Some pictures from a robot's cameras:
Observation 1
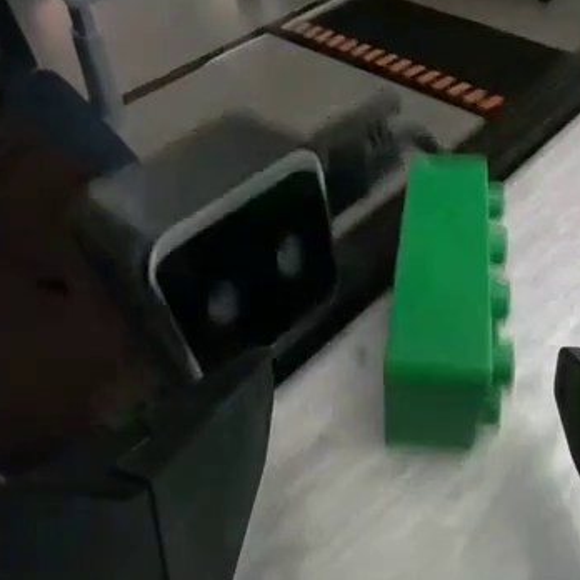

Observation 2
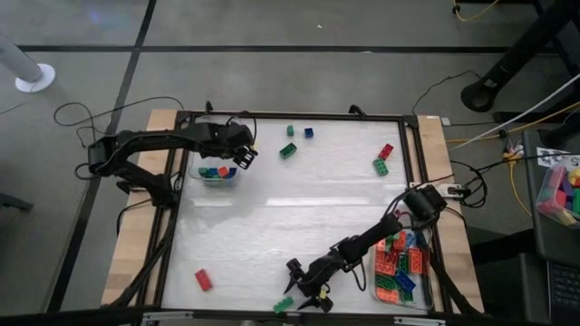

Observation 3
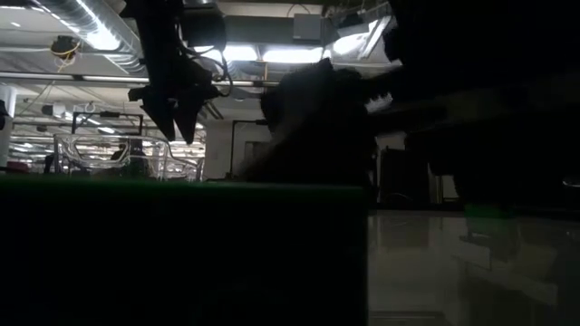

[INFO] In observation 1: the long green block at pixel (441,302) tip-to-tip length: 73 mm
